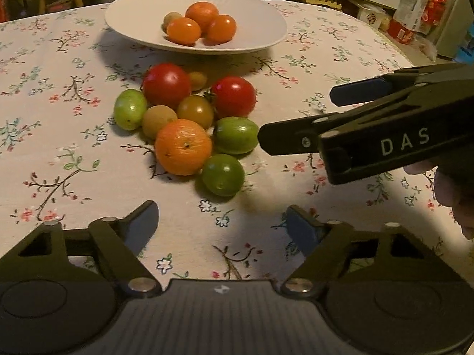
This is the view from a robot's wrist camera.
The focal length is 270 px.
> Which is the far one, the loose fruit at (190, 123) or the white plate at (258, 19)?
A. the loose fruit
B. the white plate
B
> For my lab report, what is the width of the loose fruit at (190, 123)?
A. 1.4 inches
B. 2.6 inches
A
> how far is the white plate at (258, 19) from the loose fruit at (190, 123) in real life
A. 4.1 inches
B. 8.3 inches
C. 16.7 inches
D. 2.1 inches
B
